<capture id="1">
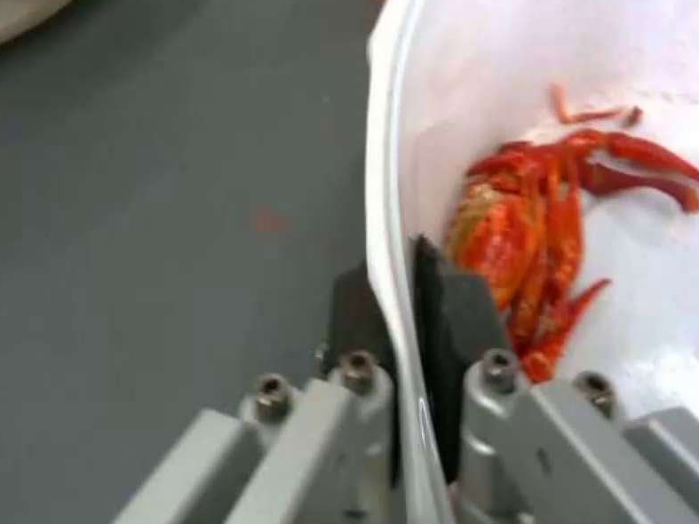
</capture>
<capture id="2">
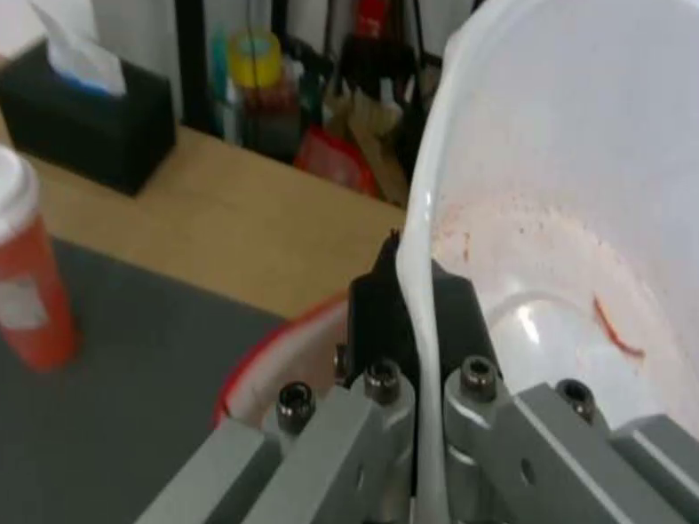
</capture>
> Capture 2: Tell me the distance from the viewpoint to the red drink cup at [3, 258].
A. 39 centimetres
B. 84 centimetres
A
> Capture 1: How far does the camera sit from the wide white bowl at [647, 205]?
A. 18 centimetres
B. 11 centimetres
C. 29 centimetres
A
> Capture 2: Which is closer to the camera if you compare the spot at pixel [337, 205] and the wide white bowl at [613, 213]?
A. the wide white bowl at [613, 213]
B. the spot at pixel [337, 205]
A
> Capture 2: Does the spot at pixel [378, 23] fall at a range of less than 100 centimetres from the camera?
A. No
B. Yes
A
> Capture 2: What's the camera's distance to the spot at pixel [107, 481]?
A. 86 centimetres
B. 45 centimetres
B
